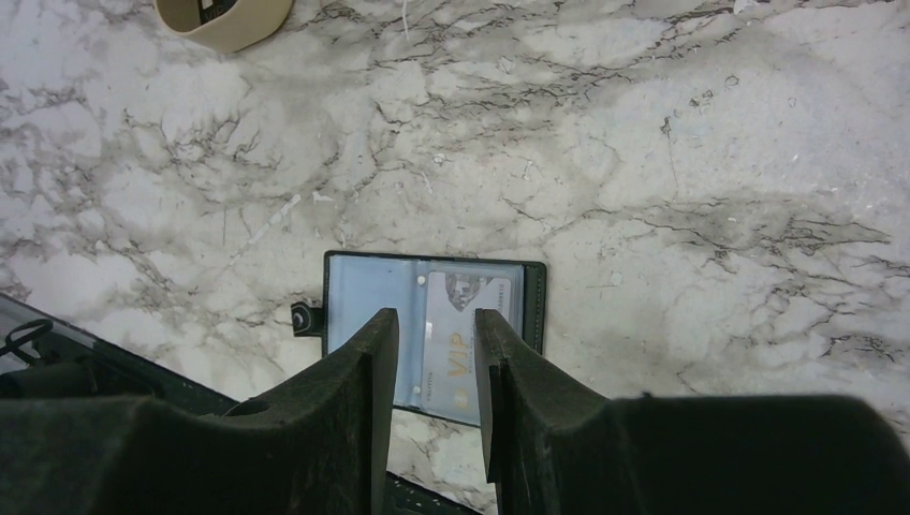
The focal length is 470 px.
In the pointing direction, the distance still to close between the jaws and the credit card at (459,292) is 8.3 cm.
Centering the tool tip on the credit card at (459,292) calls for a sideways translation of 0.9 cm right.
